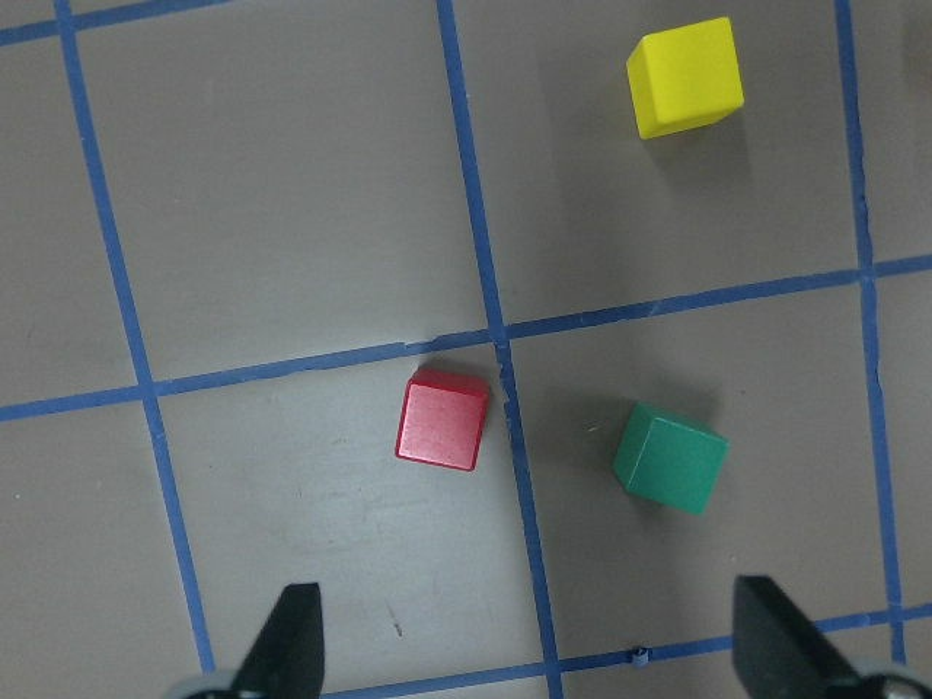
Tell me the sideways distance I'd have to cover to line up with the green cube seen at 667,462.
106 mm to the right
If the end effector travels 400 mm straight along where it's pointed, does it stop short of the red block seen at 444,404? Reply YES or NO.
NO
The red block seen at 444,404, left or right of the fingertips, and how much?
27 mm to the left
need to line the fingers up with the yellow cube seen at 685,76, which way, left or right?
right
tcp to the yellow cube seen at 685,76 along the approach axis, how far
237 mm
